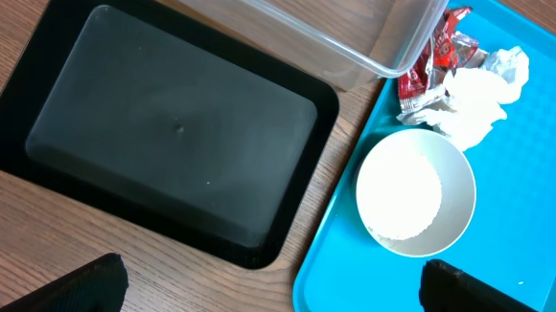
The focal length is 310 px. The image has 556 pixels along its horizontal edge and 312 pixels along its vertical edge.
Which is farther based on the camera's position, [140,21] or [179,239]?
[140,21]

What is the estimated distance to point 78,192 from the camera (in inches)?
11.56

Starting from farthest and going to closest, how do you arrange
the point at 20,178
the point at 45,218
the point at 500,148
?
the point at 500,148, the point at 45,218, the point at 20,178

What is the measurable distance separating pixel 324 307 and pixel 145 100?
280 mm

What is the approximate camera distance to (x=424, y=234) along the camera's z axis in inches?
12.70

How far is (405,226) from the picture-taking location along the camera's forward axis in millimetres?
327

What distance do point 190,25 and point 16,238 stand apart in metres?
0.26

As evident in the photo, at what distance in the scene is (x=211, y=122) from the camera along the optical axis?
0.32 m

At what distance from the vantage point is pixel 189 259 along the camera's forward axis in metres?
0.31

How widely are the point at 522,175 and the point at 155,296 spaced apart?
1.394 feet

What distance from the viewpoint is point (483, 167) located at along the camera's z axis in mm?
353

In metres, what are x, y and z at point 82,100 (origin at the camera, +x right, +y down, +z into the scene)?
(-0.190, -0.055, 0.299)

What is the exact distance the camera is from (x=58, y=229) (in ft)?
0.96

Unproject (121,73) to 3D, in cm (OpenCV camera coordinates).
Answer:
(-15.5, -8.2, 30.5)

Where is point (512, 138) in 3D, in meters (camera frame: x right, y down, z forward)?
(0.271, -0.020, 0.360)

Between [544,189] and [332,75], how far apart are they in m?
0.29

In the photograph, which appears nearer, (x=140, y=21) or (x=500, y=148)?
(x=140, y=21)

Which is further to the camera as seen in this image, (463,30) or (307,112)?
(463,30)

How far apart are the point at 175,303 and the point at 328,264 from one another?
0.16 m

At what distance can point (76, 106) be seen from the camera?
0.30 meters

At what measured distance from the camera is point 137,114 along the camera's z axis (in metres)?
0.31

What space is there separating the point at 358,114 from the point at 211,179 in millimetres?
170

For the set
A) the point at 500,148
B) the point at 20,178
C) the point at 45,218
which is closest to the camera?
the point at 20,178
